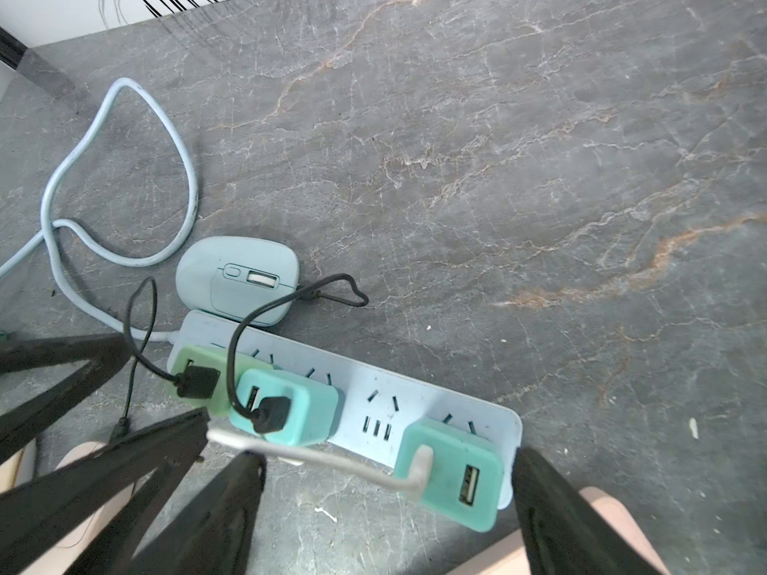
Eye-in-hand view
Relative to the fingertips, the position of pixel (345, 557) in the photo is lower.
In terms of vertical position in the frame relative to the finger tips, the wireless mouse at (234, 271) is further up.
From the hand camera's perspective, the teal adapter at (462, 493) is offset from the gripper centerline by 3.7 cm down.
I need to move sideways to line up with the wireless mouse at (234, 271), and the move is 10.8 cm left.
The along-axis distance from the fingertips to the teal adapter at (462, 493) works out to 1.6 cm.
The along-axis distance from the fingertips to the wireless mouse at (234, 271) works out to 14.5 cm.
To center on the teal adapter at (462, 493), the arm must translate right.
